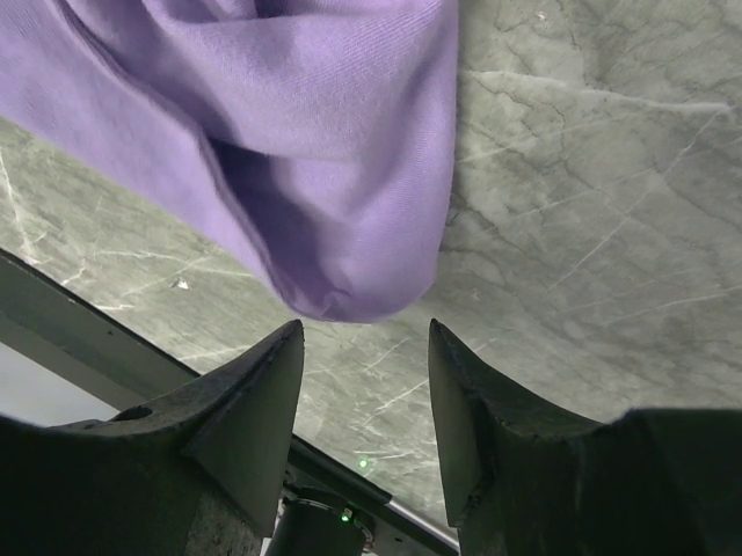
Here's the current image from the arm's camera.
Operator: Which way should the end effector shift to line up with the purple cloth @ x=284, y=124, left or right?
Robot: left
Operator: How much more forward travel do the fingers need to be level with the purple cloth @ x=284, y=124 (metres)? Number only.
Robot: 0.009
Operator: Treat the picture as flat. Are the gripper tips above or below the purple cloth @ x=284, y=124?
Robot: below
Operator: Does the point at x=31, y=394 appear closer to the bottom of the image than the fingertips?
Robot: yes
